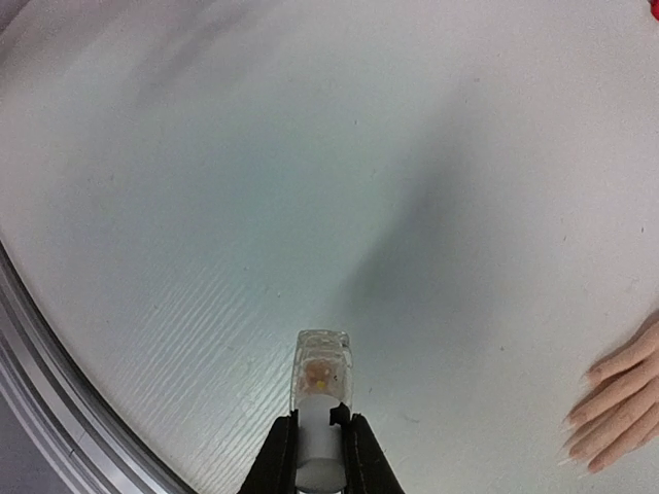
Looking at this photo, would you say the point at (144, 135) is nearer to the camera than the point at (298, 330)?
No.
Depth to the point at (176, 216), please. In cm, please. Just the number.
23.7
distance from camera to the point at (397, 214)? In cm, please. Just the number.
22.3
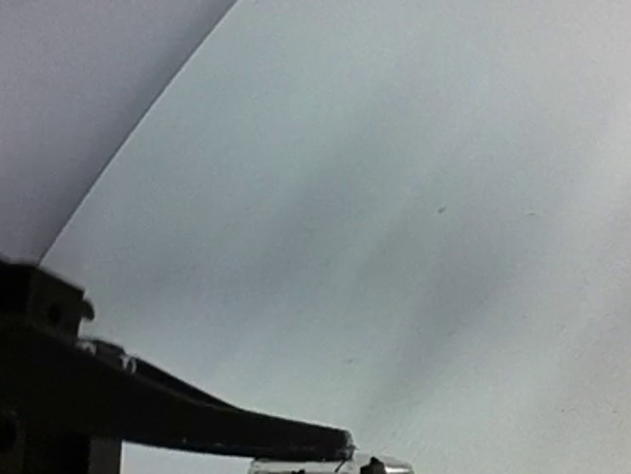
Depth to the point at (200, 168), please. In cm, please. Just the number.
50.6
distance from camera to the point at (159, 259)? In cm, please. Just the number.
49.0
